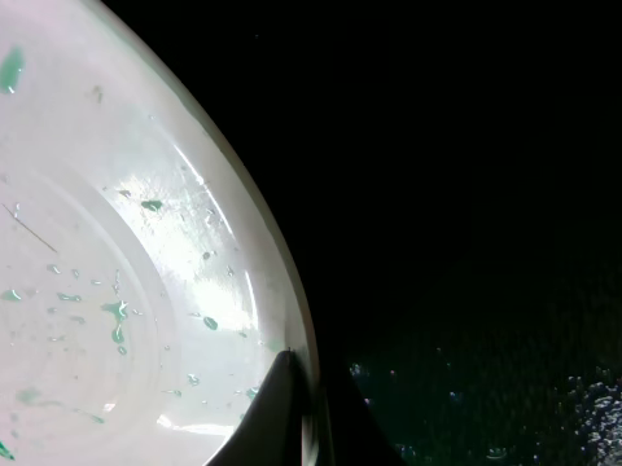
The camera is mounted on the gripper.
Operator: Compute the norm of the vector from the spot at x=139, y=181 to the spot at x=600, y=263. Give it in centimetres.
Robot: Around 10.1 cm
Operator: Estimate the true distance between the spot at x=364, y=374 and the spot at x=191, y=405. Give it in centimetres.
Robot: Around 5.0 cm
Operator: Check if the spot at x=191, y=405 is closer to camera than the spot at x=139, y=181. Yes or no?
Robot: No
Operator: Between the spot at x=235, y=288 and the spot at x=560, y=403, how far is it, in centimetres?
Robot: Around 8.4 cm
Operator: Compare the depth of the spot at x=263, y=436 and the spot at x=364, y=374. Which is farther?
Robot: The spot at x=364, y=374
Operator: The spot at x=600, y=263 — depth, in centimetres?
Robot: Around 8.8 cm
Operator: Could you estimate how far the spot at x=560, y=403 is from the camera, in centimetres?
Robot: Around 10.4 cm
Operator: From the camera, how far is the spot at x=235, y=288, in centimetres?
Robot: Around 10.0 cm
